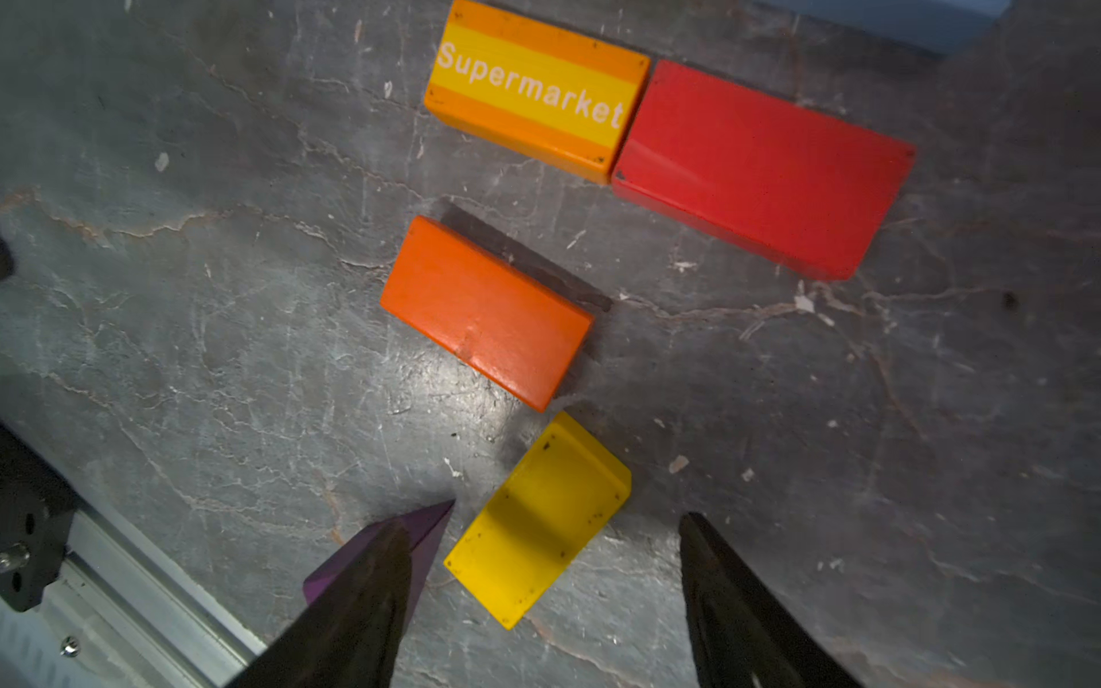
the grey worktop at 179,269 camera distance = 0.16 m.
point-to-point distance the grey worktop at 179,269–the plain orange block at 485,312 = 0.14 m.
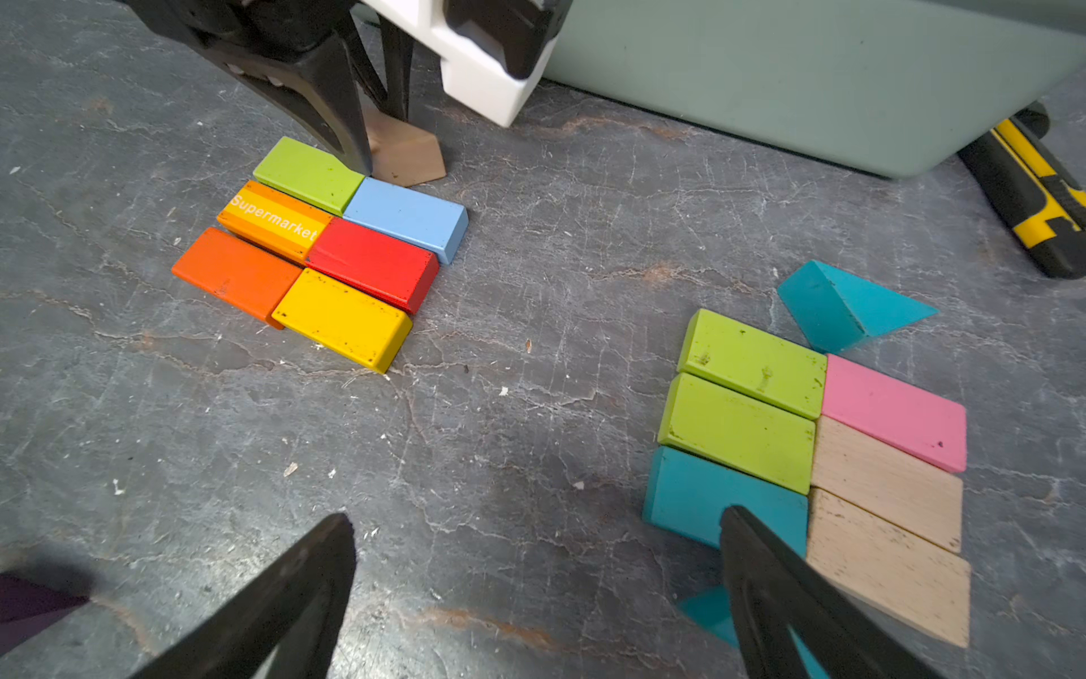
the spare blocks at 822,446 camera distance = 0.16 m.
